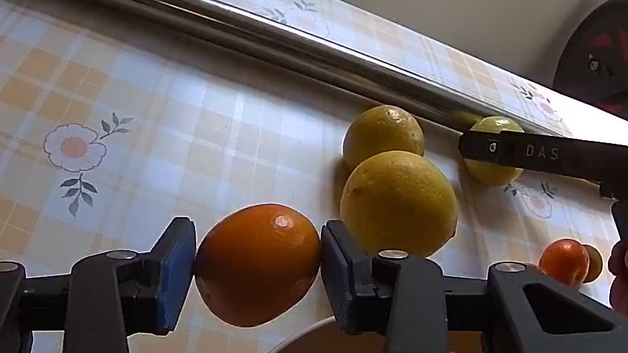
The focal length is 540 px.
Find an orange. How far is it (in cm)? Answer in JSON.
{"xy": [258, 258], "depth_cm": 13.4}
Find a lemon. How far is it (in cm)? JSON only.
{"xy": [398, 203], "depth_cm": 24.2}
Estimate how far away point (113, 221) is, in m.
0.234
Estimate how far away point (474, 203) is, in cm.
33.5
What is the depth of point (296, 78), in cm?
36.5
